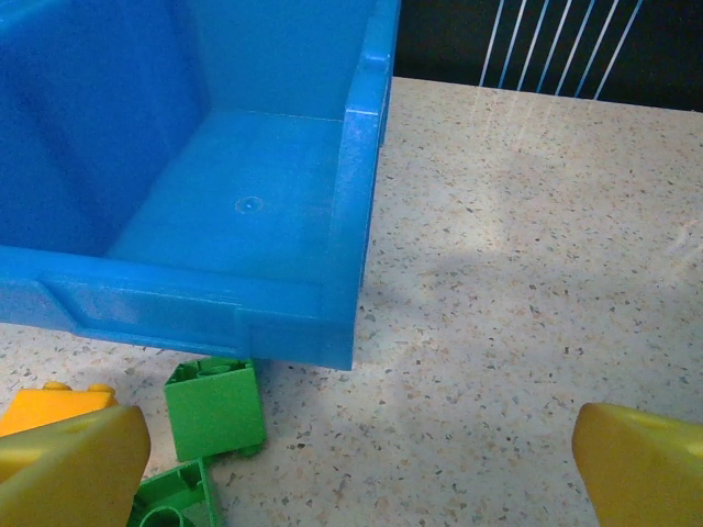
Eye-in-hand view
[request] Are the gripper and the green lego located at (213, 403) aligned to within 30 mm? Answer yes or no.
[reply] No.
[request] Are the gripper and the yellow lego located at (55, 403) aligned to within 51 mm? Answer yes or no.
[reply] No.
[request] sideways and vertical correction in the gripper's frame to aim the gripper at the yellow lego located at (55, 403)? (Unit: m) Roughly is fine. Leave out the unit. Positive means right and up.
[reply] (-0.10, -0.03)
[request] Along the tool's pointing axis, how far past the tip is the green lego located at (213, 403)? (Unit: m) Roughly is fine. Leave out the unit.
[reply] 0.05
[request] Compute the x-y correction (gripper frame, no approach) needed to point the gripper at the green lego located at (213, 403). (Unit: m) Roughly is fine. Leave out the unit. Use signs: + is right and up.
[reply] (-0.05, -0.04)
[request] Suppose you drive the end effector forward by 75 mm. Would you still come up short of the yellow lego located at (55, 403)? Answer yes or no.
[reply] No.
